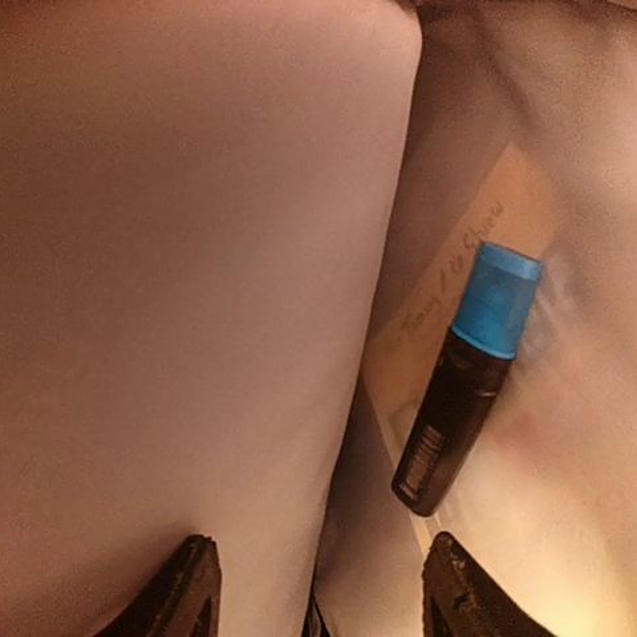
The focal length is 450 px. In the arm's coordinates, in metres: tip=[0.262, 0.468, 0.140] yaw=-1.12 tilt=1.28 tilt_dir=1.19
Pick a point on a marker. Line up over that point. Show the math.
Marker: pixel (483, 335)
Spot straight below the gripper: (533, 520)
Gap right in the picture: about -0.001 m
Gap up in the picture: about 0.060 m
Picture right, in the arm's axes = (cos(yaw), sin(yaw)) = (cos(-1.12), sin(-1.12)) = (0.436, -0.900)
Picture up, in the arm's axes = (-sin(yaw), cos(yaw)) = (0.900, 0.436)
Move = gap right * picture right + gap up * picture up = -0.001 * (0.436, -0.900) + 0.060 * (0.900, 0.436) = (0.054, 0.027) m
New position = tip + move = (0.262, 0.468) + (0.054, 0.027) = (0.316, 0.495) m
Length of the move = sqrt(0.054^2 + 0.027^2) = 0.060 m
Lined up already (within 0.02 m)? 0.060 >= 0.02, so no
